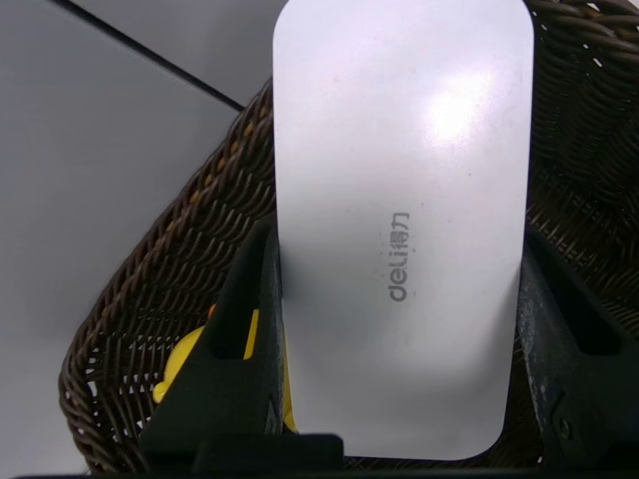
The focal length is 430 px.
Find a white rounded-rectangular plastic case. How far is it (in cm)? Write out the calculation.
Pixel: (404, 74)
Edges: (279, 229), (523, 229)
Apparent span = 523 − 279 = 244 px
Real span ≈ 6.6 cm
Depth = focal length × real span / apparent span = 430 × 6.6 / 244 = 11.6 cm
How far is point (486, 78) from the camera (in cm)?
10.6
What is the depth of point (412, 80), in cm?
10.7
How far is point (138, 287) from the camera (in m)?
0.215
